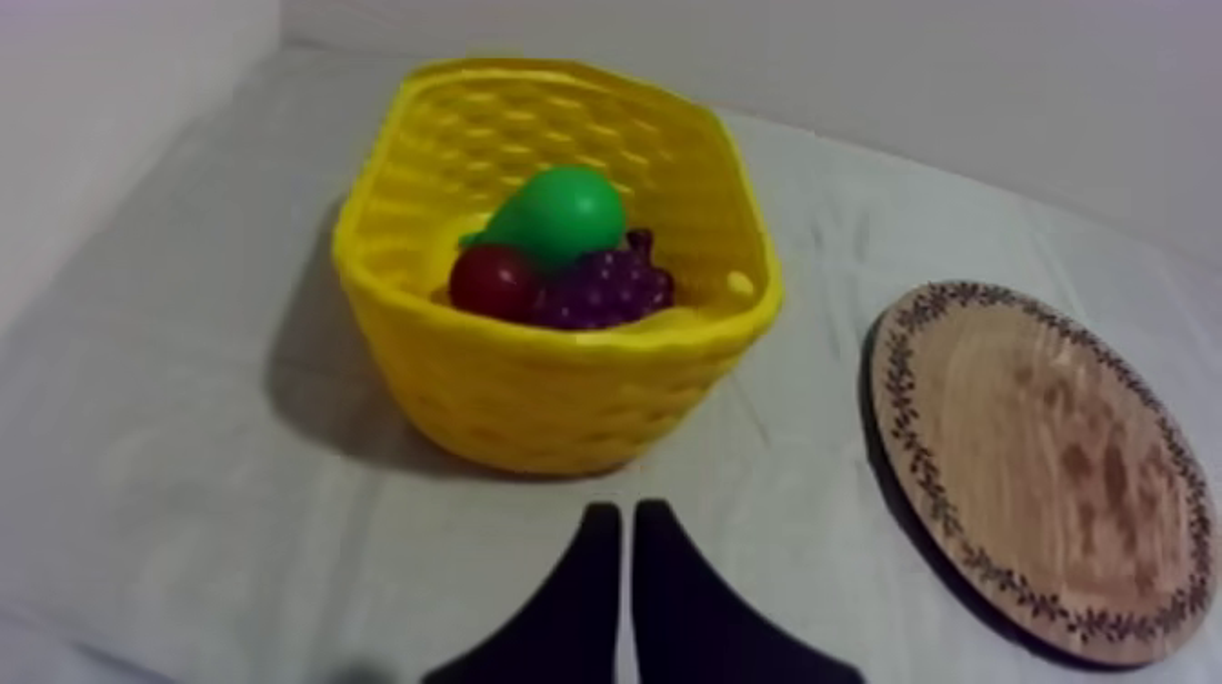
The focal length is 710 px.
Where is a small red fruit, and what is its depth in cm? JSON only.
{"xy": [493, 281], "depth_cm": 33.6}
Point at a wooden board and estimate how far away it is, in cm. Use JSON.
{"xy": [1050, 475], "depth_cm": 35.6}
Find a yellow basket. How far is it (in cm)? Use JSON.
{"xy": [540, 399], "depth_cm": 25.2}
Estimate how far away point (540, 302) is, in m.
0.33
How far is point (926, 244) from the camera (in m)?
0.52
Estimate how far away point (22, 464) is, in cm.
24.7
